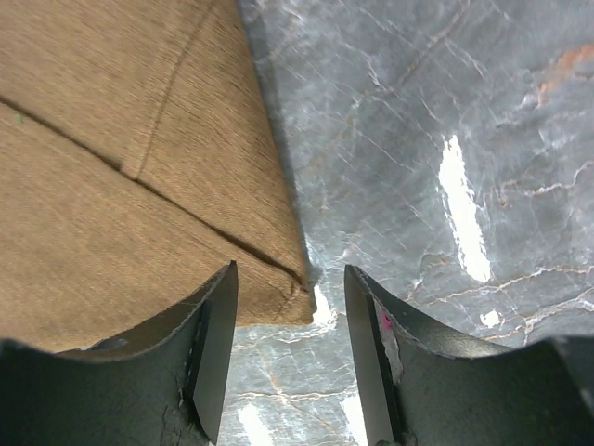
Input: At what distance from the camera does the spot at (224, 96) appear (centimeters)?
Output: 17.6cm.
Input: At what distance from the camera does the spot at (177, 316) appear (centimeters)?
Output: 9.1cm.
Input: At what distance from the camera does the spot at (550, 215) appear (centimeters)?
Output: 15.5cm.
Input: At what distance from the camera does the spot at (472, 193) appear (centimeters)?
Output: 16.1cm.
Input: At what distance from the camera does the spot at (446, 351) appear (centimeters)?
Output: 6.4cm.
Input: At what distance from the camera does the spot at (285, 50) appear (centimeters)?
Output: 16.5cm.
